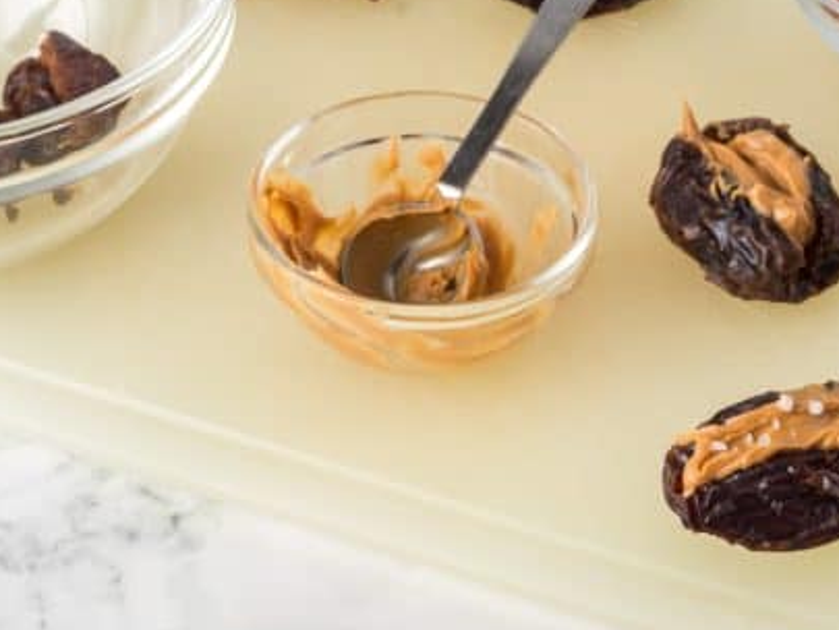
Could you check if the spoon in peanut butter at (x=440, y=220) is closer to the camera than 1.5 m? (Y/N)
Y

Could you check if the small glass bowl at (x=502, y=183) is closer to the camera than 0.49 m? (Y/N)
N

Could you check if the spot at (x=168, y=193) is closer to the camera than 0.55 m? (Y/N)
N

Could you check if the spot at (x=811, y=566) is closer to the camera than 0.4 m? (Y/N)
N

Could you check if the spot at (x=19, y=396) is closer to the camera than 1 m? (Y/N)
Y

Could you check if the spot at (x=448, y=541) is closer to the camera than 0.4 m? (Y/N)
N

